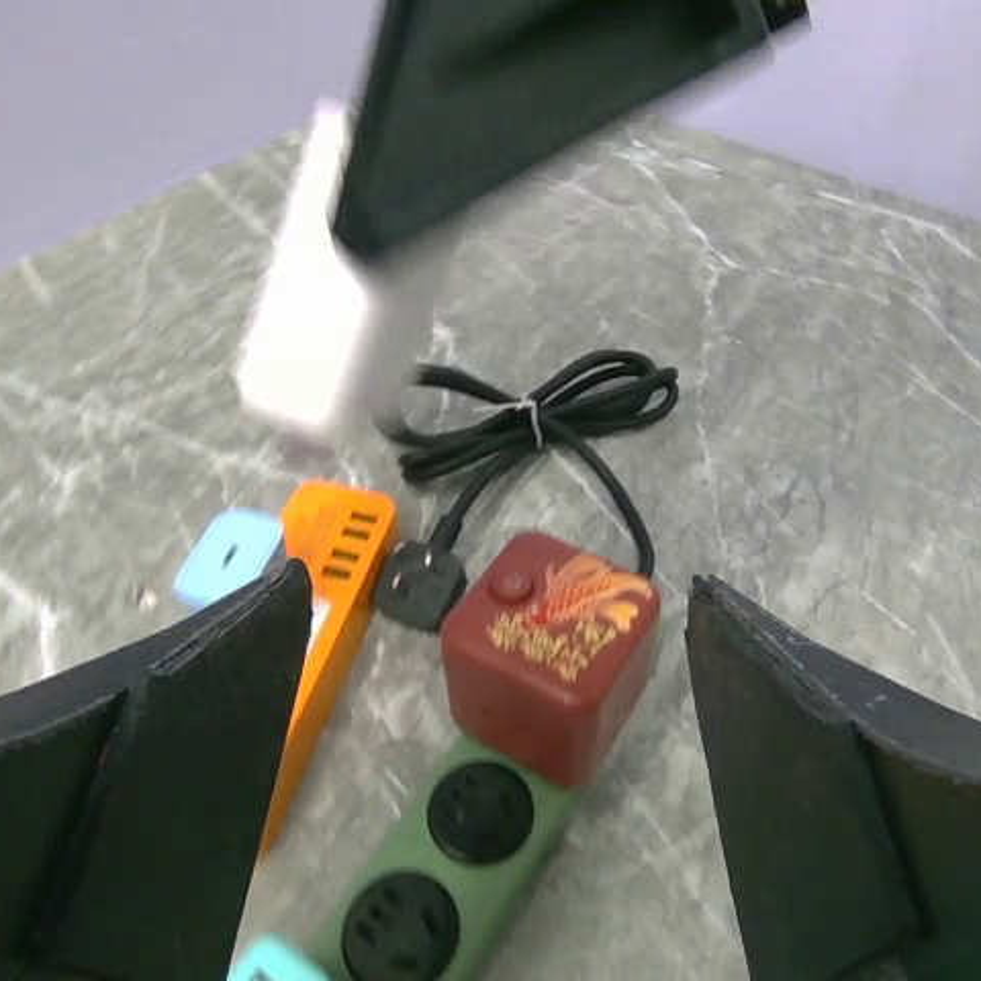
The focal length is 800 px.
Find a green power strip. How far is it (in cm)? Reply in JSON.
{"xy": [424, 914], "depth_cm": 25.3}
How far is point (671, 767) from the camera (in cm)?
32.0
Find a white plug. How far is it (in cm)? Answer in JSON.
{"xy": [338, 336], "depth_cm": 15.6}
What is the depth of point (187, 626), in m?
0.11
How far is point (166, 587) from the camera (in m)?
0.37
